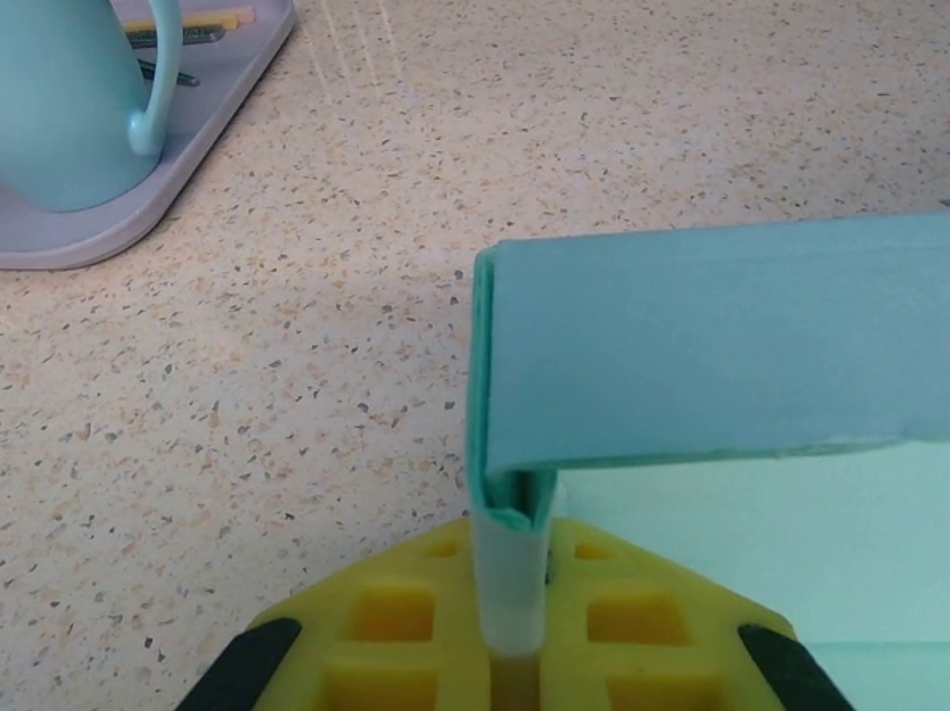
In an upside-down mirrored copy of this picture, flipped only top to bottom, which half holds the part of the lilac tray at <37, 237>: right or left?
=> Left
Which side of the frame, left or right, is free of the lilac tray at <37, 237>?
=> Right
